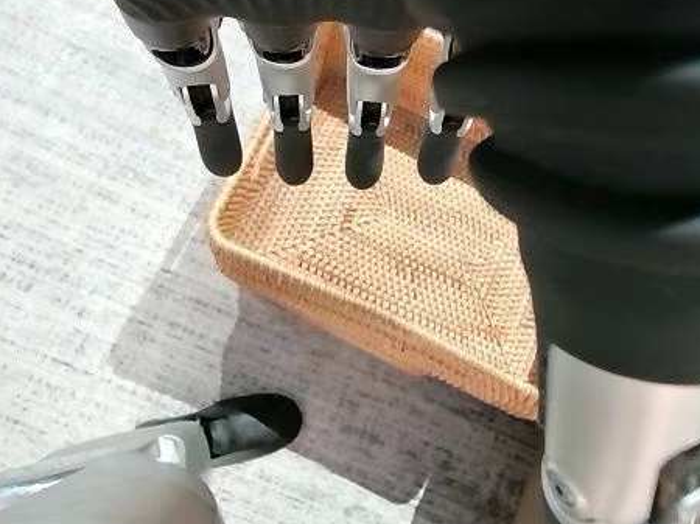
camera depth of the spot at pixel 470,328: 50 centimeters.
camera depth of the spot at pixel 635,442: 7 centimeters.
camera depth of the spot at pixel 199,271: 58 centimeters.
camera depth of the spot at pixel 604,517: 8 centimeters.
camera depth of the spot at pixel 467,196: 54 centimeters.
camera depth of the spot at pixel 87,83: 62 centimeters.
